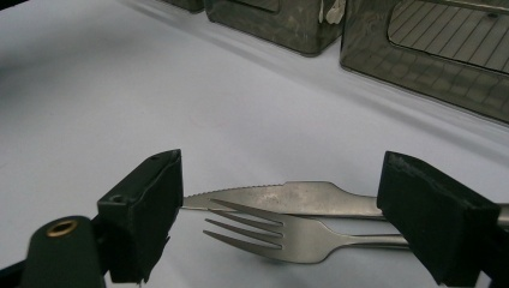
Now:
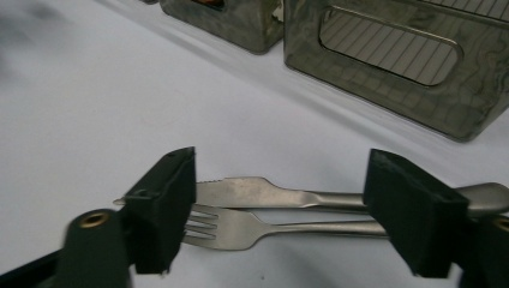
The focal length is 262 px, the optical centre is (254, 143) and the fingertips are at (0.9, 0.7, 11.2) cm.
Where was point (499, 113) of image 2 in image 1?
out of view
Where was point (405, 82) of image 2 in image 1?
[489, 75]
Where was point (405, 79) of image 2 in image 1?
[489, 71]
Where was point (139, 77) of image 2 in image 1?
[187, 80]
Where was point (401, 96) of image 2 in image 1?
[484, 93]
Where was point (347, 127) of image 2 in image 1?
[419, 130]
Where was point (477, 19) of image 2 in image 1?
out of view
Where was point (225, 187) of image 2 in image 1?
[287, 192]
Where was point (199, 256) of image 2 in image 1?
[264, 268]
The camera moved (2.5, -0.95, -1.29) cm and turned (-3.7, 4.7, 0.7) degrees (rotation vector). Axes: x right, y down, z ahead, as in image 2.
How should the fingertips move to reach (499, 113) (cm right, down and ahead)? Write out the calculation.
Match in image 1: out of view, so can't triangulate
Depth ≈ 14.6 cm
Right of the camera ≈ 13.8 cm
Down from the camera ≈ -1.7 cm
From the fingertips = (right, down, depth) − fingertips = (13.8, -1.7, 14.6) − (0.9, 0.7, 11.2) = (12.9, -2.4, 3.4) cm
Between the fingers? no
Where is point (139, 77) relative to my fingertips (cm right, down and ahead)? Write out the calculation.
Match in image 1: (187, 80)
Lens distortion: small
Without the rotation = (187, 80) rotated by (3.7, -4.7, -0.7) degrees = (161, 61)
Parallax in x = 161 − 139 = 22 px
Pixels from centre = 161 − 254 = -93 px
Depth = (focal length × move right − pixels from centre × move ahead) / parallax = (262 × 2.5 − (-93) × (-1.29)) / 22 = (655 − 119.97) / 22 = 535.03 / 22 = 24.3 cm
Right of the camera = (x − centre x) × depth / focal length = (139 − 254) × 24.3 / 262 = -10.7 cm
Down from the camera = (y − centre y) × depth / focal length = (77 − 143) × 24.3 / 262 = -6.1 cm
From the fingertips = (right, down, depth) − fingertips = (-10.7, -6.1, 24.3) − (0.9, 0.7, 11.2) = (-11.6, -6.8, 13.1) cm
Between the fingers? no
